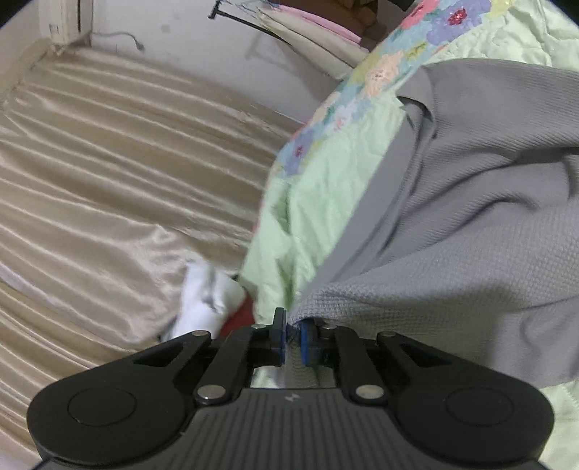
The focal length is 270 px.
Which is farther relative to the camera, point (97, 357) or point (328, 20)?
point (97, 357)

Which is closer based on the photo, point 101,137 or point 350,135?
point 350,135

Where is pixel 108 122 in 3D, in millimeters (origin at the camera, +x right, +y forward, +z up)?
(-942, 1047, 670)

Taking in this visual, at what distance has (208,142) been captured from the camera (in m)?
1.29

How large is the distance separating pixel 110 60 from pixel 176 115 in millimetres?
672

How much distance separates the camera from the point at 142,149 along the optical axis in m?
1.13

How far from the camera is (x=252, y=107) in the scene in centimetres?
142.5

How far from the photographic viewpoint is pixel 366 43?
72.1 cm

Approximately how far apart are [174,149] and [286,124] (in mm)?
673

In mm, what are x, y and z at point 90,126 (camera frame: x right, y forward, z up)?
(-1030, 996, 644)

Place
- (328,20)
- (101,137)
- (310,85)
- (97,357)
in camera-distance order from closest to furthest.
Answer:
(328,20)
(97,357)
(101,137)
(310,85)

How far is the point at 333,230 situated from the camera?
394 millimetres

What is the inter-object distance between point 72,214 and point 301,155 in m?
0.96

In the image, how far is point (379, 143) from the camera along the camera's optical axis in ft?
1.15

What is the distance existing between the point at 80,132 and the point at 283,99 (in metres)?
1.17

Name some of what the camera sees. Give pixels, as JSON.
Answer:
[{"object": "grey garment", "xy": [470, 217]}]

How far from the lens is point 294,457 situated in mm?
38

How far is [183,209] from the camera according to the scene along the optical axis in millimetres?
1115
